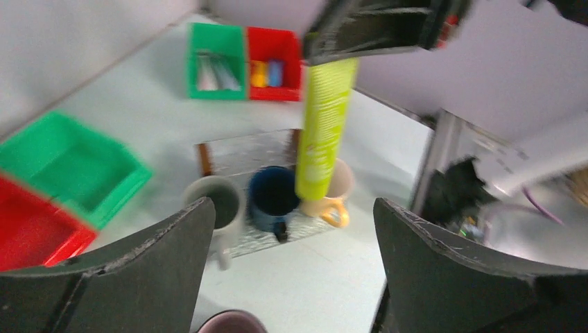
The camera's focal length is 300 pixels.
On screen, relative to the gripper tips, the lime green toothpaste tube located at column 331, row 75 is higher.
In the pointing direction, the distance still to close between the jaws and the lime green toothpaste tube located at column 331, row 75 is 7.9 cm.
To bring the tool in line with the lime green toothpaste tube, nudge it right.
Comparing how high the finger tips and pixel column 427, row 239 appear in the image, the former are higher.
